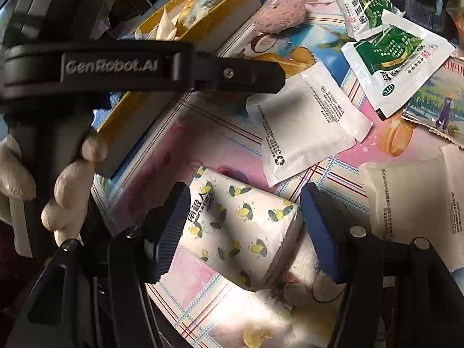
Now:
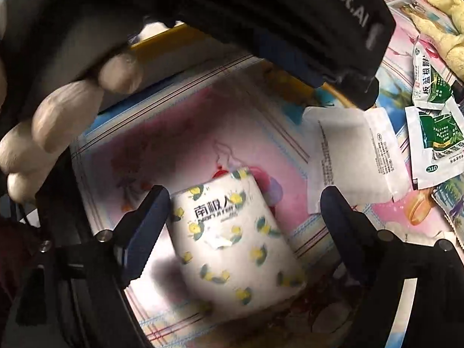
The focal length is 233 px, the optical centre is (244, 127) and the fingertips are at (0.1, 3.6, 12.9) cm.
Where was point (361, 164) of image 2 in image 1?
[306, 123]
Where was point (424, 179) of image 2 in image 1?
[387, 105]
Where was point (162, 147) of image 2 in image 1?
[156, 183]
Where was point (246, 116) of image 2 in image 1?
[207, 131]
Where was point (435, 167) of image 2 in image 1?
[392, 87]
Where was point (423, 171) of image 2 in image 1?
[380, 97]
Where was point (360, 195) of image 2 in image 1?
[315, 152]
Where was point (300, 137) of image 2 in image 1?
[251, 126]
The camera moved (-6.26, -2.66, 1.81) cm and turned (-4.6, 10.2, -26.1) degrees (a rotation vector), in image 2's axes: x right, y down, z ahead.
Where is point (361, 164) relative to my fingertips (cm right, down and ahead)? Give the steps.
In image 1: (306, 123)
Lens distortion: too large to triangulate
Depth ≈ 14.8 cm
Right of the camera ≈ 8.2 cm
Down from the camera ≈ 2.6 cm
Offset = (right, down, depth) - fingertips = (8.2, 2.6, 14.8) - (0.1, 3.6, 12.9) = (8.1, -1.0, 1.9) cm
If I closed now, would that point be between the fingertips? no
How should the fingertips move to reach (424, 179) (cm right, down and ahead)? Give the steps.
In image 1: (387, 105)
Lens distortion: too large to triangulate
Depth ≈ 12.9 cm
Right of the camera ≈ 13.1 cm
Down from the camera ≈ 3.8 cm
Offset = (right, down, depth) - fingertips = (13.1, 3.8, 12.9) - (0.1, 3.6, 12.9) = (13.0, 0.2, 0.0) cm
If I closed now, would that point be between the fingertips? no
